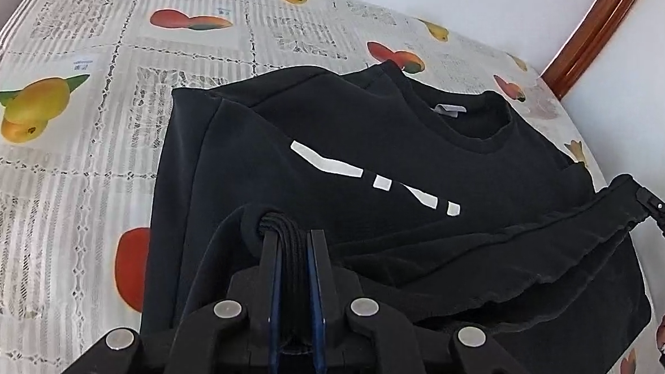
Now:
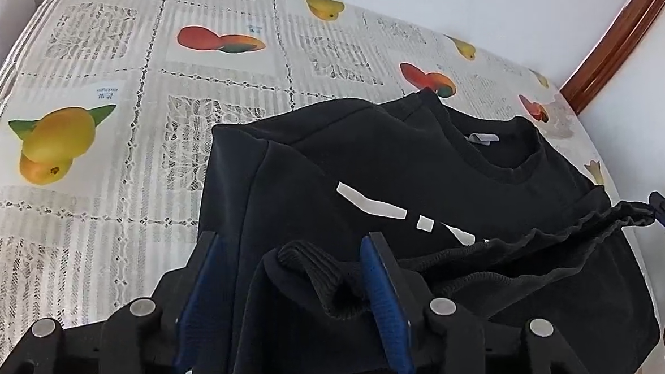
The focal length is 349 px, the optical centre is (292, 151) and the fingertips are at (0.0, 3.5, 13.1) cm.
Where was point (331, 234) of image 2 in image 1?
[285, 188]
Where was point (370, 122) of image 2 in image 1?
[327, 87]
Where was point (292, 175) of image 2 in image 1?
[247, 133]
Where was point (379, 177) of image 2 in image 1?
[335, 138]
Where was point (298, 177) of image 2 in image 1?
[253, 135]
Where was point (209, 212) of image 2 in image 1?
[166, 166]
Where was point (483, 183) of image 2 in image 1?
[447, 149]
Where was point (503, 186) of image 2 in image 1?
[471, 154]
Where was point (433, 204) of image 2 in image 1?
[392, 165]
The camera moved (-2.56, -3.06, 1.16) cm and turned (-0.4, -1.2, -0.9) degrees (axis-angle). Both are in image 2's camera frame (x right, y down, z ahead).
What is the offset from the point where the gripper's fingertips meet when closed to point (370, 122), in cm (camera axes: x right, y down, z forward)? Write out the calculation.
Same point in image 1: (327, 87)
Lens distortion: small
Without the rotation = (327, 87) rotated by (0.4, 1.2, 0.9) degrees = (335, 85)
Disparity in y = 85 - 122 = -37 px
Pixels from centre = 85 - 151 = -66 px
Depth = (focal length * move down - pixels from centre * move ahead) / disparity = (349 * (-3.06) - (-66) * 1.16) / (-37) = (-1067.94 - (-76.56)) / (-37) = -991.38 / (-37) = 26.8 cm
Right of the camera = (x - centre x) * depth / focal length = (370 - 292) * 26.8 / 349 = 6.0 cm
Down from the camera = (y - centre y) * depth / focal length = (122 - 151) * 26.8 / 349 = -2.2 cm
Offset = (right, down, depth) - fingertips = (6.0, -2.2, 26.8) - (0.0, 3.5, 13.1) = (6.0, -5.7, 13.7) cm
Would the fingertips close on that exact spot? no
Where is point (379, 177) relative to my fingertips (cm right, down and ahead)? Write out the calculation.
Same point in image 1: (335, 138)
Lens distortion: small
Without the rotation = (335, 138) rotated by (0.4, 1.2, 0.9) degrees = (343, 136)
Disparity in y = 136 - 177 = -41 px
Pixels from centre = 136 - 151 = -15 px
Depth = (focal length * move down - pixels from centre * move ahead) / disparity = (349 * (-3.06) - (-15) * 1.16) / (-41) = (-1067.94 - (-17.4)) / (-41) = -1050.54 / (-41) = 25.6 cm
Right of the camera = (x - centre x) * depth / focal length = (379 - 292) * 25.6 / 349 = 6.4 cm
Down from the camera = (y - centre y) * depth / focal length = (177 - 151) * 25.6 / 349 = 1.9 cm
Offset = (right, down, depth) - fingertips = (6.4, 1.9, 25.6) - (0.0, 3.5, 13.1) = (6.4, -1.6, 12.5) cm
Would the fingertips close on that exact spot? no
